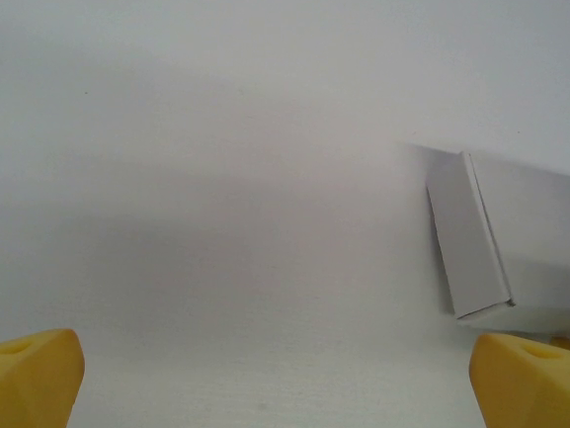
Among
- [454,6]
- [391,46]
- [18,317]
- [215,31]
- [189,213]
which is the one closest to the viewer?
[18,317]

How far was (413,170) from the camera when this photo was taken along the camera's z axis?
0.283 meters

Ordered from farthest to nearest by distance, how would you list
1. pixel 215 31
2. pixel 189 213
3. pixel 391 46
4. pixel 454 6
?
pixel 454 6
pixel 391 46
pixel 215 31
pixel 189 213

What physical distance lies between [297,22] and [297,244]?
17.7 centimetres

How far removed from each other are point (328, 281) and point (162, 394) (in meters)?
0.108

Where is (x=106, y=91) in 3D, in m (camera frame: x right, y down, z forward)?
(-0.108, -0.074, 0.228)

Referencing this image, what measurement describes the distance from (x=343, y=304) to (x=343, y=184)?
0.259 ft

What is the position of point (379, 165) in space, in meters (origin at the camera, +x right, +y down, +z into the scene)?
(0.067, -0.034, 0.275)

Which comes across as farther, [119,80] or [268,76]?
[268,76]

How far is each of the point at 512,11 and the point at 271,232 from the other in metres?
0.363

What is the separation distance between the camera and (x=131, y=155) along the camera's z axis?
22.1cm

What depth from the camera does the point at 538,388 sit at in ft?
0.241

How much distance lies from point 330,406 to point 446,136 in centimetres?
21.6

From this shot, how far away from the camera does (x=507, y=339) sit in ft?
0.285

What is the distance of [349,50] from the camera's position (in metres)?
0.303

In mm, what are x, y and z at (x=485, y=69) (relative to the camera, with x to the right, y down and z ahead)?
(181, -130, 349)

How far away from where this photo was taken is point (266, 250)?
0.227 metres

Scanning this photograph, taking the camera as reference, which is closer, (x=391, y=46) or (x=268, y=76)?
(x=268, y=76)

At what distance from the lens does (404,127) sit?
29.4 cm

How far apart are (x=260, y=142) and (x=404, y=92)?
135 mm

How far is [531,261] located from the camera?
0.222 metres

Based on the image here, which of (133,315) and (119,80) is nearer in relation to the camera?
(133,315)

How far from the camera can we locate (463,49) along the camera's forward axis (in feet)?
1.143
